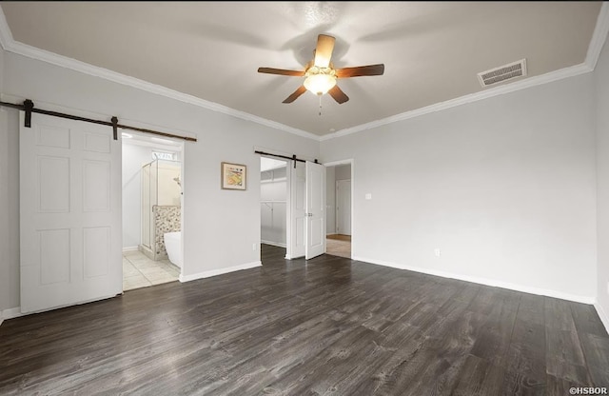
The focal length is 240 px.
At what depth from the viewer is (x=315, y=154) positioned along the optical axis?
5477 mm

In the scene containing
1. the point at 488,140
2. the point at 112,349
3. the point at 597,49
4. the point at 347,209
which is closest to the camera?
the point at 112,349

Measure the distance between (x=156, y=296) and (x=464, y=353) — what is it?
3189 mm

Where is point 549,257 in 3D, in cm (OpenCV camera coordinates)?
(295, 72, 289)

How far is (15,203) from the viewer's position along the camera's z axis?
2.34 m

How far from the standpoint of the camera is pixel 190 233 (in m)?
3.48

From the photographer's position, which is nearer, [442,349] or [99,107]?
[442,349]

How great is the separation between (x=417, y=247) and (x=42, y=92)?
17.0ft

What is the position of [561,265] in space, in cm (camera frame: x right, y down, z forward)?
(302, 79, 281)

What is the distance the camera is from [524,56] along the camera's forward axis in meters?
2.49

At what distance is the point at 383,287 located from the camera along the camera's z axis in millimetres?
3266

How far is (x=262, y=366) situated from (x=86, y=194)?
2.66m

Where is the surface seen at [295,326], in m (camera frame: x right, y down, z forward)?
(-0.08, 1.18, 2.20)

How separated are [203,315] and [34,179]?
2.17 meters

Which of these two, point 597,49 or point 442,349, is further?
point 597,49

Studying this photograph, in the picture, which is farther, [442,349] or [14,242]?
[14,242]

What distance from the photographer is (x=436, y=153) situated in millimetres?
3824

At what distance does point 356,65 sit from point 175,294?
3439 mm

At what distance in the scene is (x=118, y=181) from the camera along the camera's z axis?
2895 millimetres

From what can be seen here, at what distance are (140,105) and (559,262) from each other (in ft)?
18.0

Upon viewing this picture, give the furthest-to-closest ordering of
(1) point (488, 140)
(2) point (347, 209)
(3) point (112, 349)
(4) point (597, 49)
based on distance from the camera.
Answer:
(2) point (347, 209)
(1) point (488, 140)
(4) point (597, 49)
(3) point (112, 349)

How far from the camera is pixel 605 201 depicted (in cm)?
227

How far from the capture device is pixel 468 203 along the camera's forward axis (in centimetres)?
349
